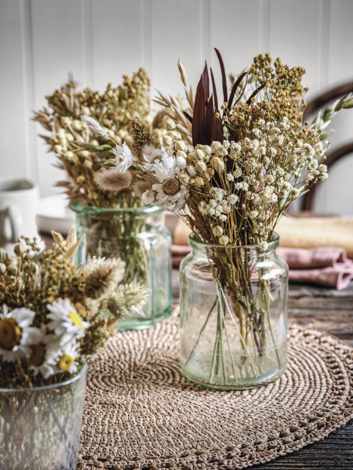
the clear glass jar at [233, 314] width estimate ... 0.100 meters
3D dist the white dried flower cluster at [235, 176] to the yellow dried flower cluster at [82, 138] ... 0.240 meters
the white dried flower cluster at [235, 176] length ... 0.183 meters
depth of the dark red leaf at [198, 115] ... 0.762 meters
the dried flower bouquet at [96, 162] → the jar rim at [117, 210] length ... 0.057 meters
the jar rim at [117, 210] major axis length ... 0.103 meters
